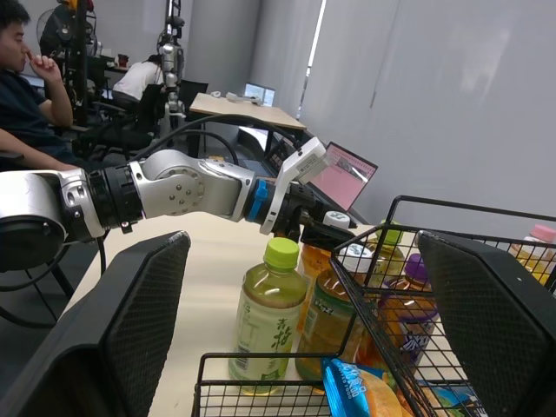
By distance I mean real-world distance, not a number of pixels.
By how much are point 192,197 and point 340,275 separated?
17.5 centimetres

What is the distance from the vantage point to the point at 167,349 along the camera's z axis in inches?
3.29

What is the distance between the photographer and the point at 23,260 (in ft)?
0.87

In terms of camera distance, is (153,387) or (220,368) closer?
(153,387)

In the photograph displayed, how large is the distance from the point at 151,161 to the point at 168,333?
0.27m

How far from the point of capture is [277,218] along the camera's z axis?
0.36 m

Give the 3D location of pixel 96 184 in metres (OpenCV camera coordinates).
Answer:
(-0.163, -0.022, 0.302)

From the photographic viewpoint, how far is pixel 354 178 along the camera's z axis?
1143 mm

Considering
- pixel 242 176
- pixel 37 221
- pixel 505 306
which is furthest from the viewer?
pixel 242 176

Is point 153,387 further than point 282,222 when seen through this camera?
No

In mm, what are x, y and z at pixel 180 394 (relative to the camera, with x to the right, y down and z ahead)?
(-95, 178, 323)

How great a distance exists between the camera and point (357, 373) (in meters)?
0.27

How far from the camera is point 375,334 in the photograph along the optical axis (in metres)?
0.18

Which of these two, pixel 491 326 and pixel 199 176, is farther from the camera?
pixel 199 176

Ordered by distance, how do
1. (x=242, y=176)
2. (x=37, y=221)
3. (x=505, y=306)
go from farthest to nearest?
(x=242, y=176) → (x=37, y=221) → (x=505, y=306)

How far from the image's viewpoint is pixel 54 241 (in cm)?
27.1

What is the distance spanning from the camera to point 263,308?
302mm

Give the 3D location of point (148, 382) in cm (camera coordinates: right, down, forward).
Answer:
(-2.8, 3.7, 7.2)

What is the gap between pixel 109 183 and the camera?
30.6 centimetres

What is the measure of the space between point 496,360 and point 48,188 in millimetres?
323

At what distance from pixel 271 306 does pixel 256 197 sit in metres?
0.11

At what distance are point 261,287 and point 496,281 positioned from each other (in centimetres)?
24.9
